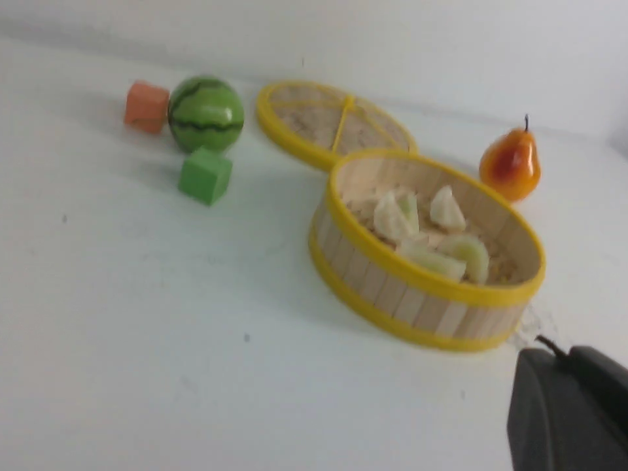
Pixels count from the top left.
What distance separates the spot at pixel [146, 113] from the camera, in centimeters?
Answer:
Roughly 62.4 cm
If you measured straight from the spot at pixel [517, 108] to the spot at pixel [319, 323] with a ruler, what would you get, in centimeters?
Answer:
Roughly 73.8 cm
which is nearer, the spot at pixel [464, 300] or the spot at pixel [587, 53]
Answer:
The spot at pixel [464, 300]
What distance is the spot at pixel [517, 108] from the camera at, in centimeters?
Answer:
Roughly 105.3 cm
